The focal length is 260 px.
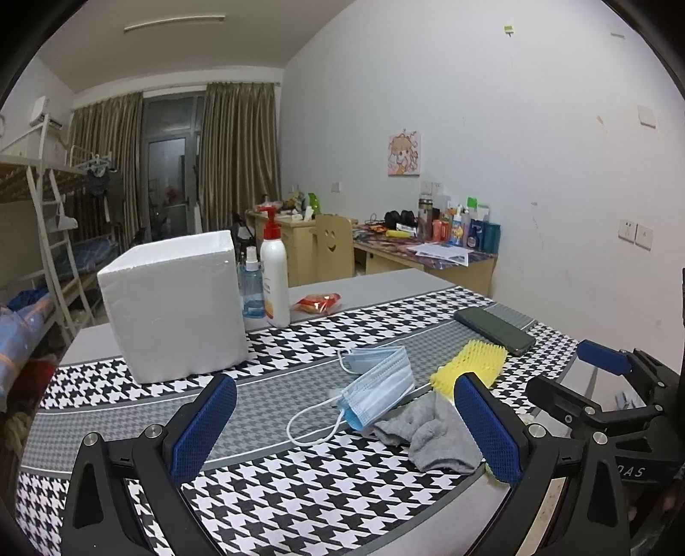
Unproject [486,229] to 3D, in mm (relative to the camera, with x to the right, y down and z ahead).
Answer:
(683, -327, 1110)

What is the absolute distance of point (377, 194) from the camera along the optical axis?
1842mm

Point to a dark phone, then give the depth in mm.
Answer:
[495, 329], 409 mm

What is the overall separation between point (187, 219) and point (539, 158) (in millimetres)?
3973

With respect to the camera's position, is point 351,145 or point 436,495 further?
point 351,145

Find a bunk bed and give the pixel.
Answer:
(47, 240)

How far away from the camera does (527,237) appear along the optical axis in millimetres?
981

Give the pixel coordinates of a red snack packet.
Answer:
(317, 303)

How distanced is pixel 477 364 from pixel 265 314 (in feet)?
1.176

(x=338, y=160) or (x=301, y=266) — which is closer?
(x=301, y=266)

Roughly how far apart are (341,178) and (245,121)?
7.004 feet

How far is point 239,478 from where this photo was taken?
17.8 centimetres

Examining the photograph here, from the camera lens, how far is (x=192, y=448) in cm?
6.6

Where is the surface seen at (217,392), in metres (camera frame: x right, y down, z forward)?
(-0.049, 0.037, 0.089)

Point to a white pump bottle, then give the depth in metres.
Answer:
(275,274), 0.396 metres

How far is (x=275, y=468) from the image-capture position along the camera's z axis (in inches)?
7.67

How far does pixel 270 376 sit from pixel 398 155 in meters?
1.683

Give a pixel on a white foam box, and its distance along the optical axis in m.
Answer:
[176,306], 0.256 m

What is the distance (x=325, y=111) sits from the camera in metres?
2.193

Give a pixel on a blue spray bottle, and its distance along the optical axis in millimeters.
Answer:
(251, 285), 445 millimeters

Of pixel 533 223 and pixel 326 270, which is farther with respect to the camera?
pixel 326 270

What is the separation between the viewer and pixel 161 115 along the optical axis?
2368 millimetres

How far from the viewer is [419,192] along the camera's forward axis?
1.496 m
